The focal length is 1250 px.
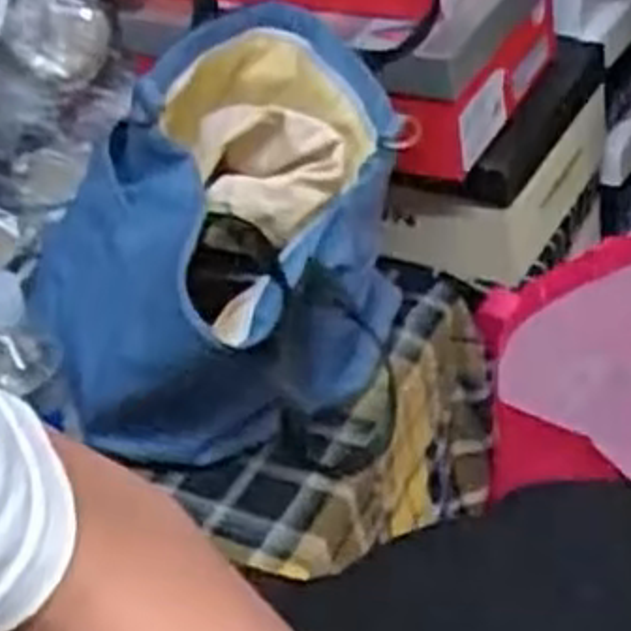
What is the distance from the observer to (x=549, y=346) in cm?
98.8

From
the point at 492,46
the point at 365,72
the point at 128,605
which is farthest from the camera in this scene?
the point at 492,46

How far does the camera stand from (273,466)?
813 millimetres

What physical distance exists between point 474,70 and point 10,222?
1.223 ft

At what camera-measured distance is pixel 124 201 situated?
799 mm

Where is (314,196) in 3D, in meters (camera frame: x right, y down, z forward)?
(0.000, -0.074, 0.769)

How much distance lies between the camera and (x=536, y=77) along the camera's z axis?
1.024 metres

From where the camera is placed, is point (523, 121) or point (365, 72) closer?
point (365, 72)

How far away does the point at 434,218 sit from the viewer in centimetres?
104.3

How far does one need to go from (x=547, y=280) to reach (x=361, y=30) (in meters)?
0.237

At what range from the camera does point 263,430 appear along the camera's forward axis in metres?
0.816

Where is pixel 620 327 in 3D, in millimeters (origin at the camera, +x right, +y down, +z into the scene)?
(236, 9, 968)

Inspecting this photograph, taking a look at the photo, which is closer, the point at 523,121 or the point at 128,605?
the point at 128,605

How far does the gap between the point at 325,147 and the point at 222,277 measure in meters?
0.141

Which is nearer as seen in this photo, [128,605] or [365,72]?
[128,605]

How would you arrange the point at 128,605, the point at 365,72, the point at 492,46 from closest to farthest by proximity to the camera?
the point at 128,605 → the point at 365,72 → the point at 492,46

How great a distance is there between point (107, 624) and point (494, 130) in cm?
70.7

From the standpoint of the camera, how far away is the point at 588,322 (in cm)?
97.3

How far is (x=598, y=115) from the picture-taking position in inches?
43.32

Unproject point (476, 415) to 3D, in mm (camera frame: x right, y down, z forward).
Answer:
(117, 72, 919)

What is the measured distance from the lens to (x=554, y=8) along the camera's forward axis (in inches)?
42.36

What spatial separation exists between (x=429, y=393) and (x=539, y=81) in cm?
31.7

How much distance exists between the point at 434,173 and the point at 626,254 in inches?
6.48
